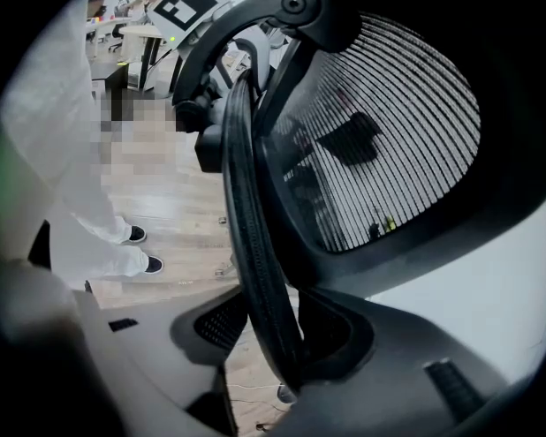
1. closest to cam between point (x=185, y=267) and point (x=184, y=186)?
point (x=185, y=267)
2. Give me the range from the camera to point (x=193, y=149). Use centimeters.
110.0
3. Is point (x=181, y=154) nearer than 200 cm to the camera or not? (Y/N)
Y
